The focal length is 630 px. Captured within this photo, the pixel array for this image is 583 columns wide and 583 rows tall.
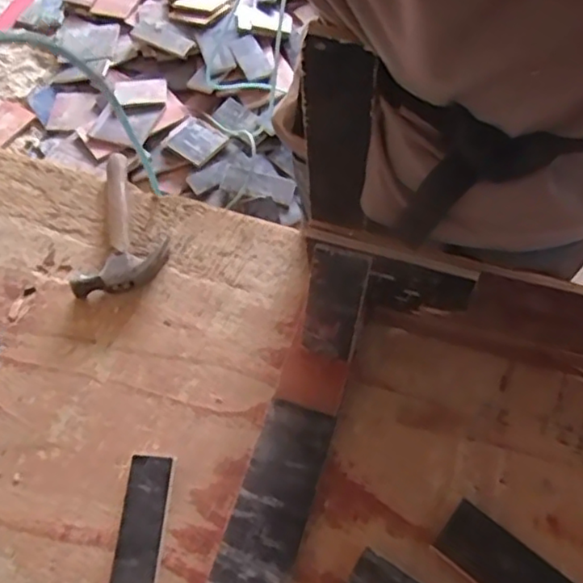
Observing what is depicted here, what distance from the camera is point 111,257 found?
845 millimetres

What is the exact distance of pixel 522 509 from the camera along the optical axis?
0.67 metres

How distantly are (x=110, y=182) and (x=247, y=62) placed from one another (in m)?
1.12

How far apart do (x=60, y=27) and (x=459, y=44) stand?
86.03 inches

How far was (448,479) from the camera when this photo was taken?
0.69 metres

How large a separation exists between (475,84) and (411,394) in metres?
0.46

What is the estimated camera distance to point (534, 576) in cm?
61.9

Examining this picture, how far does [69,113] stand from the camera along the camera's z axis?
1.91 m

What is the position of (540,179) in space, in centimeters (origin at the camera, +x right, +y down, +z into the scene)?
(19.0, -8.5, 47.7)

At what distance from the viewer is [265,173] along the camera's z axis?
174.2 cm

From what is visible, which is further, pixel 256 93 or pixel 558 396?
pixel 256 93

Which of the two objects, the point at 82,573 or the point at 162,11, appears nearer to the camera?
the point at 82,573

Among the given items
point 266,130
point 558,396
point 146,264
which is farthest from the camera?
point 266,130

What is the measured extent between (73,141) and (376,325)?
1343 mm

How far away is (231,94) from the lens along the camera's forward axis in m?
1.85

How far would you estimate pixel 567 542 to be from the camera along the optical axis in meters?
0.66

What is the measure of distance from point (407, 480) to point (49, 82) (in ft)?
6.10

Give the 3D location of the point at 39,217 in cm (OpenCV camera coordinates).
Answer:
(-36.9, -10.8, 91.4)

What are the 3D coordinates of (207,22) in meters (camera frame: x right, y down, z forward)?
(-0.269, -0.857, 1.992)

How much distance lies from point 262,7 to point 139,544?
1772 millimetres

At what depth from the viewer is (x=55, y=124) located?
1892 mm

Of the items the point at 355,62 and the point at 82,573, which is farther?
the point at 82,573

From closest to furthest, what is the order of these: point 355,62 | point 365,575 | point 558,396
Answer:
point 355,62 < point 365,575 < point 558,396
